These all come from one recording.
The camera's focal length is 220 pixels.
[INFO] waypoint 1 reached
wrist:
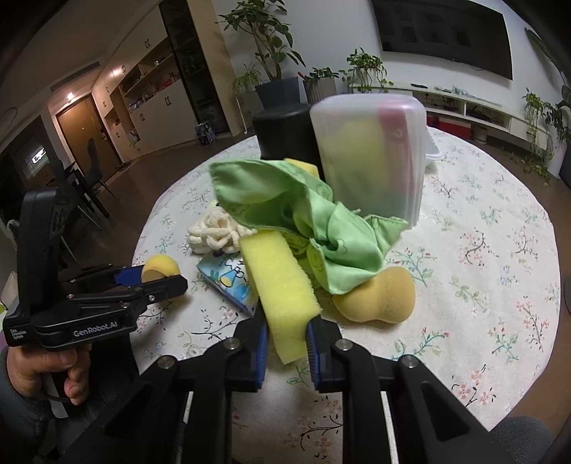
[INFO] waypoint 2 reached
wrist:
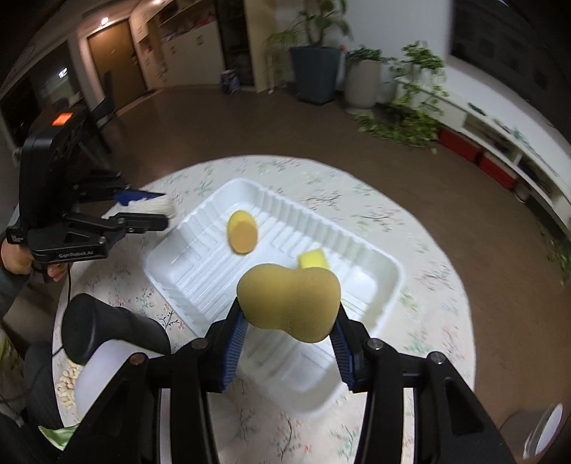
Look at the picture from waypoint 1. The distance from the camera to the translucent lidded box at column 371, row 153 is 6.3 inches.
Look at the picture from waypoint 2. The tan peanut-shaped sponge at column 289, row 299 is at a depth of 3.7 inches.
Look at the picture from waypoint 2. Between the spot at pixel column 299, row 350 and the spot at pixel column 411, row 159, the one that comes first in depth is the spot at pixel column 299, row 350.
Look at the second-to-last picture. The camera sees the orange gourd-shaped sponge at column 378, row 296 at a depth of 5.0 inches.
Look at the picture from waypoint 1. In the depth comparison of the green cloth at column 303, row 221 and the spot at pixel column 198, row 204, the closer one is the green cloth at column 303, row 221.
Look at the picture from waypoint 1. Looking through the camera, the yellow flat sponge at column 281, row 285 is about 4.0 inches away.
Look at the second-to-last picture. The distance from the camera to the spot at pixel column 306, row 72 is 61.7 inches.
